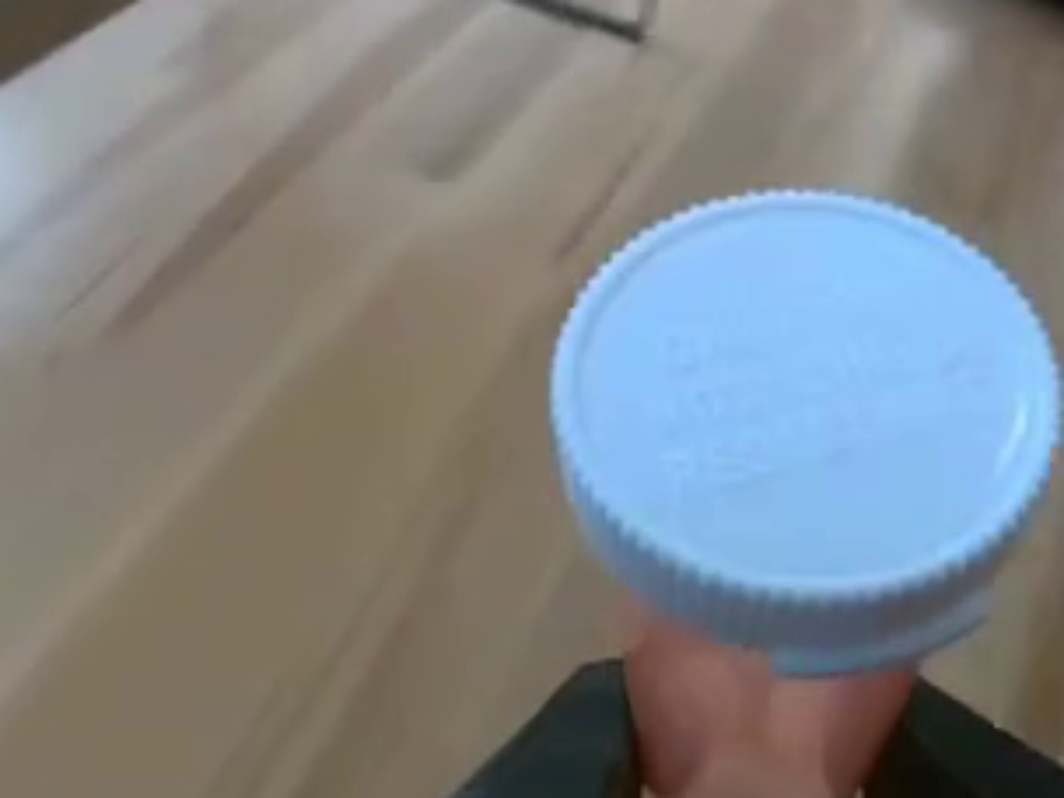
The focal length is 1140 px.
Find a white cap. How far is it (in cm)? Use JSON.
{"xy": [803, 376], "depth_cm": 5.8}
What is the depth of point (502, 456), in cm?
29.9
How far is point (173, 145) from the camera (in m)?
0.36
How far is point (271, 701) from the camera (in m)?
0.24
